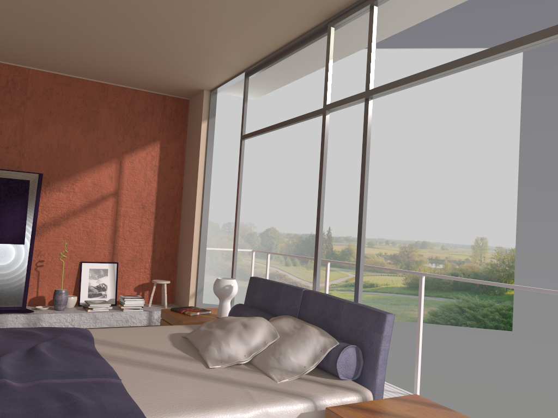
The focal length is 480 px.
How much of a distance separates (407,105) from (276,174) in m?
6.96

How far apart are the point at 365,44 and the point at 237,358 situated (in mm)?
3188

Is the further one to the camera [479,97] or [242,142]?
[479,97]

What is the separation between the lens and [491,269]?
21.5 metres

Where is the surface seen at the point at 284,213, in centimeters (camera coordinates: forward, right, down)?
(2325, 25, 20)

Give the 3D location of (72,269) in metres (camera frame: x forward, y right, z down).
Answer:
(6.07, -2.59, 0.76)

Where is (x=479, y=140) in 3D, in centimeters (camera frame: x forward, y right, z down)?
(2190, 907, -310)

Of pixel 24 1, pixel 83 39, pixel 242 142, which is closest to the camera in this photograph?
pixel 24 1

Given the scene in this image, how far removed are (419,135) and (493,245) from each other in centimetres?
596

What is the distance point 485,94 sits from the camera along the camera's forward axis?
22.0 m

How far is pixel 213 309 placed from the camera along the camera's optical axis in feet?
15.1

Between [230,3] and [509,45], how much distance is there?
2239mm

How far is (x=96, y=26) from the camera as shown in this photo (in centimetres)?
453

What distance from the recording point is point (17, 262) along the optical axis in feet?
17.6

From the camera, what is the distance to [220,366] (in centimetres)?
269

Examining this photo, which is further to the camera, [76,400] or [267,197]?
[267,197]

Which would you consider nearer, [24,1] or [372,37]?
[372,37]

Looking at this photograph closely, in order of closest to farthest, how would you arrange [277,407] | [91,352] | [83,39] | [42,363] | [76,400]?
[76,400] → [277,407] → [42,363] → [91,352] → [83,39]

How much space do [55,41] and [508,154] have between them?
823 inches

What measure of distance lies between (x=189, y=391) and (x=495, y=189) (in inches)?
864

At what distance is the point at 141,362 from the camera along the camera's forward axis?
2697 millimetres

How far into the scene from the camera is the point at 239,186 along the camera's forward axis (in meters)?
5.49

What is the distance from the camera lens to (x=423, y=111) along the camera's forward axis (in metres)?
22.4
